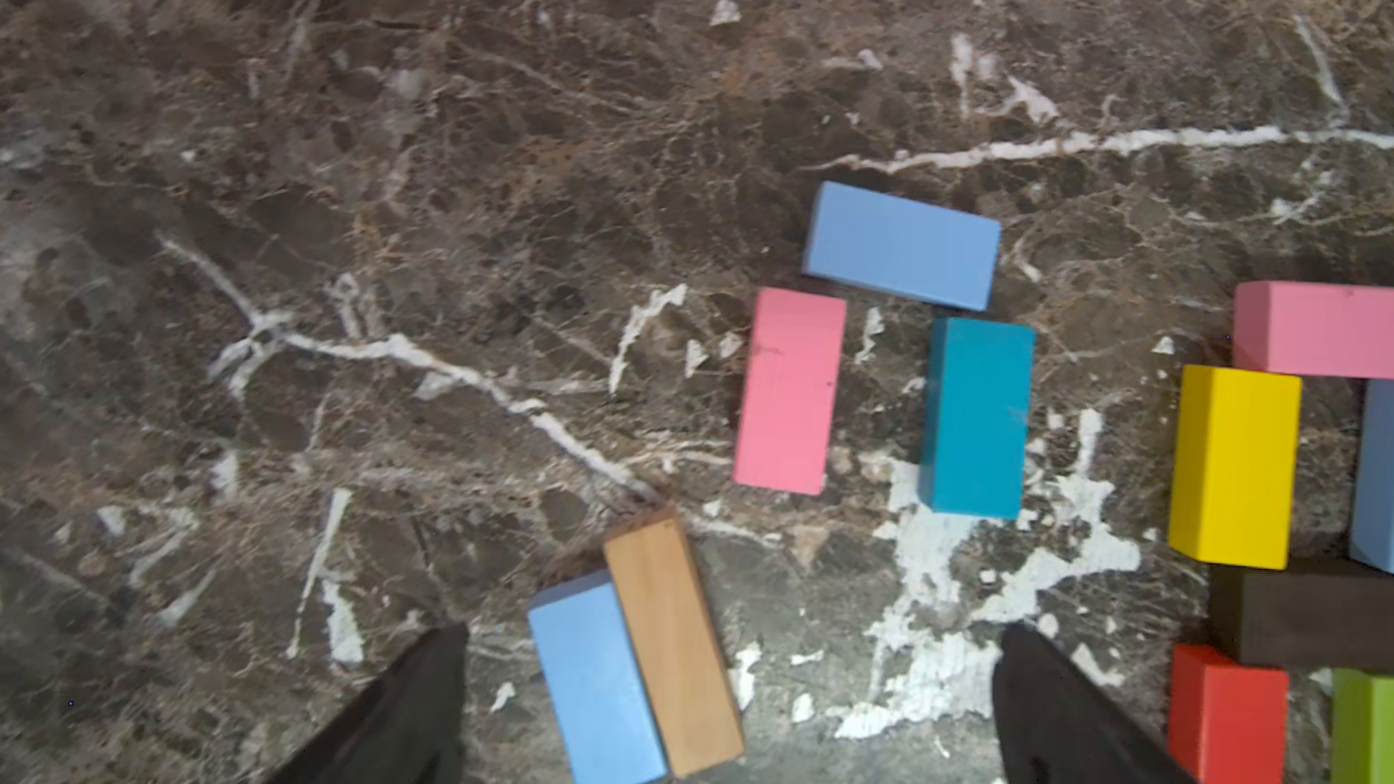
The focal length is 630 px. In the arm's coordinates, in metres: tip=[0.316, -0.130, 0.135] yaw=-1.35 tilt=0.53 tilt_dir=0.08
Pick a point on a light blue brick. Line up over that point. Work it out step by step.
Light blue brick: at (902, 244)
Spot straight below the gripper: (701, 481)
Error right in the picture ≈ 0.065 m
Error up in the picture ≈ 0.075 m
Picture right, in the arm's axes = (cos(yaw), sin(yaw)) = (cos(-1.35), sin(-1.35)) = (0.219, -0.976)
Picture up, in the arm's axes = (-sin(yaw), cos(yaw)) = (0.976, 0.219)
Move = error right * picture right + error up * picture up = 0.065 * (0.219, -0.976) + 0.075 * (0.976, 0.219) = (0.087, -0.047) m
New position = tip + move = (0.316, -0.130) + (0.087, -0.047) = (0.403, -0.177) m
Length of the move = sqrt(0.087^2 + (-0.047)^2) = 0.099 m
Lined up to begin with (within 0.02 m)? 0.099 >= 0.02, so no
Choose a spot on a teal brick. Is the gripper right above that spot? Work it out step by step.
Teal brick: at (975, 415)
Spot straight below the gripper: (701, 481)
Error right in the picture ≈ 0.089 m
Error up in the picture ≈ 0.022 m
Picture right, in the arm's axes = (cos(yaw), sin(yaw)) = (cos(-1.35), sin(-1.35)) = (0.219, -0.976)
Picture up, in the arm's axes = (-sin(yaw), cos(yaw)) = (0.976, 0.219)
Move = error right * picture right + error up * picture up = 0.089 * (0.219, -0.976) + 0.022 * (0.976, 0.219) = (0.041, -0.082) m
New position = tip + move = (0.316, -0.130) + (0.041, -0.082) = (0.357, -0.212) m
Length of the move = sqrt(0.041^2 + (-0.082)^2) = 0.092 m
Lined up (within 0.02 m)? 0.092 >= 0.02, so no
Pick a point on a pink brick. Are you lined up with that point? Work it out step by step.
Pink brick: at (789, 390)
Spot straight below the gripper: (701, 481)
Error right in the picture ≈ 0.027 m
Error up in the picture ≈ 0.030 m
Picture right, in the arm's axes = (cos(yaw), sin(yaw)) = (cos(-1.35), sin(-1.35)) = (0.219, -0.976)
Picture up, in the arm's axes = (-sin(yaw), cos(yaw)) = (0.976, 0.219)
Move = error right * picture right + error up * picture up = 0.027 * (0.219, -0.976) + 0.030 * (0.976, 0.219) = (0.035, -0.020) m
New position = tip + move = (0.316, -0.130) + (0.035, -0.020) = (0.351, -0.150) m
Length of the move = sqrt(0.035^2 + (-0.020)^2) = 0.040 m
Lined up (within 0.02 m)? 0.040 >= 0.02, so no
